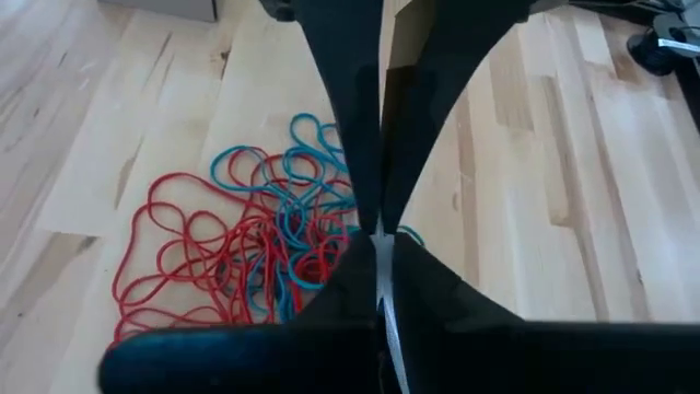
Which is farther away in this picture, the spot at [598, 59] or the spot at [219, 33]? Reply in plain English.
The spot at [598, 59] is the farther one.

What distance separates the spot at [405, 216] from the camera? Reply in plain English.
Somewhere near 29.1 cm.

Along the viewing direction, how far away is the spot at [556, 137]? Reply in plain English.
36.5 cm from the camera.

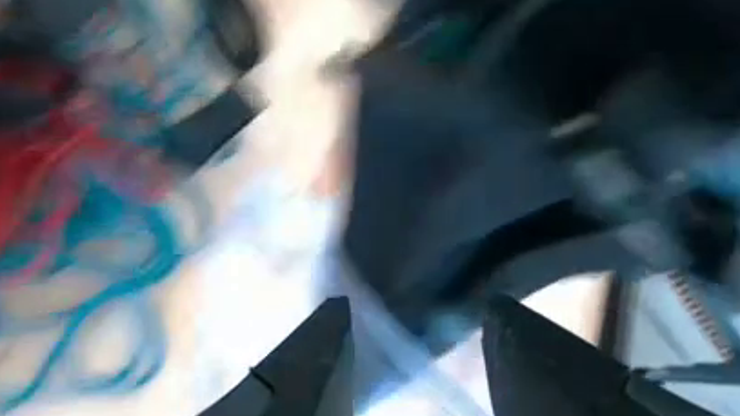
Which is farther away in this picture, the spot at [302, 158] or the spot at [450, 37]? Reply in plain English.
The spot at [302, 158] is the farther one.

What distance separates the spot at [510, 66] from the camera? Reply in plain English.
Somewhere near 10.3 cm.

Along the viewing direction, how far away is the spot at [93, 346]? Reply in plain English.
23.4 cm from the camera.

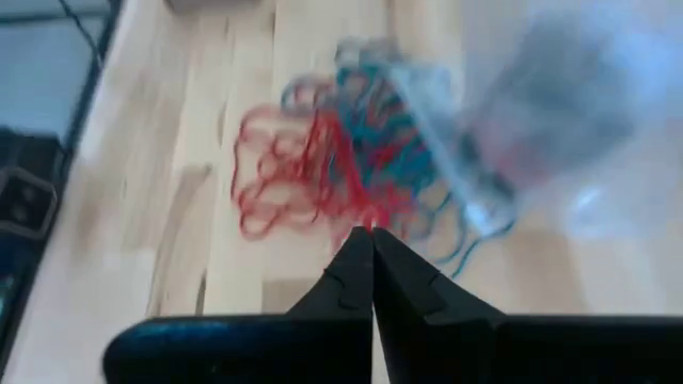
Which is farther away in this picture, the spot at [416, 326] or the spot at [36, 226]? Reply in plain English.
The spot at [36, 226] is the farther one.

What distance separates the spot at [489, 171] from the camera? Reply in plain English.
Somewhere near 27.5 cm.

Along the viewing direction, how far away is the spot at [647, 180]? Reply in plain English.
26.4 cm from the camera.

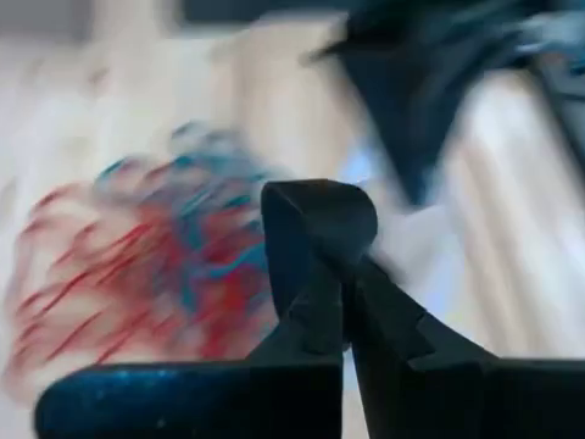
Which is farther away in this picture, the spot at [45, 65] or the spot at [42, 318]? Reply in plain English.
The spot at [45, 65] is the farther one.

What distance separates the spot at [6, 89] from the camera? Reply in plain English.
Somewhere near 32.6 cm.

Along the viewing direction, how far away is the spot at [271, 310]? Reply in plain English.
29.8 cm from the camera.

